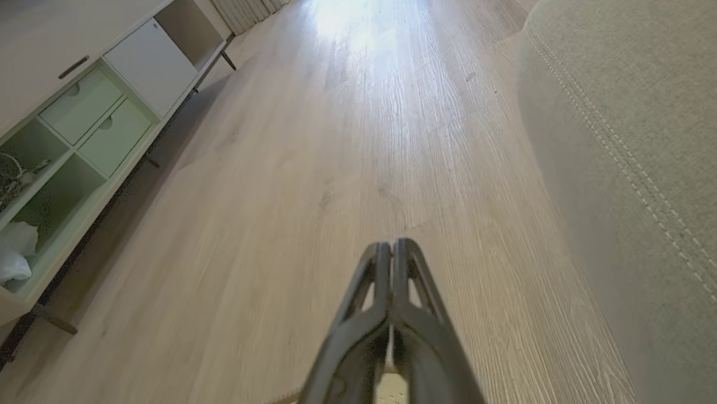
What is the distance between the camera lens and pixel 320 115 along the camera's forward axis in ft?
4.80

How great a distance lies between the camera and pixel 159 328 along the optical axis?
1.08 m

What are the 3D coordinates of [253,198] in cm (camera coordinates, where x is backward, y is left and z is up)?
(-129.2, 30.3, 0.9)

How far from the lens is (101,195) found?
1.50 metres

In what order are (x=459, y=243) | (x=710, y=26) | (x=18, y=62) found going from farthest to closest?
1. (x=18, y=62)
2. (x=459, y=243)
3. (x=710, y=26)

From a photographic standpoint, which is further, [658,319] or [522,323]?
[522,323]

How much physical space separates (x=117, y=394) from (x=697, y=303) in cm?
111.0

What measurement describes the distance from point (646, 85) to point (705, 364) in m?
0.16

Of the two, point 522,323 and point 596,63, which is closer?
point 596,63

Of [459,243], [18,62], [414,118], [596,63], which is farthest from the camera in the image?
[18,62]

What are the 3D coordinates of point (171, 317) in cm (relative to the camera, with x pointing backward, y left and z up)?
(-108.6, 44.5, -27.4)

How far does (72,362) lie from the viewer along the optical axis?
1.19 m

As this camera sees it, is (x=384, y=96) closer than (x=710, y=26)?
No

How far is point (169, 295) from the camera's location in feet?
3.83

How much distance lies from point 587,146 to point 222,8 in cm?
361.8

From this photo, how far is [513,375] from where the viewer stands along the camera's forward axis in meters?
0.54

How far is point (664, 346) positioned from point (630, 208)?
0.07m

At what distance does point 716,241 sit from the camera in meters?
0.17

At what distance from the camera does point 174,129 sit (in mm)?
2396

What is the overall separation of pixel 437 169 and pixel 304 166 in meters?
0.47

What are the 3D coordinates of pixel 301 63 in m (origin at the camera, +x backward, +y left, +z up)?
(-2.013, 0.260, 0.641)

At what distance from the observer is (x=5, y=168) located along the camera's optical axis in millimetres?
1411

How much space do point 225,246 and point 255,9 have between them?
273.9 cm
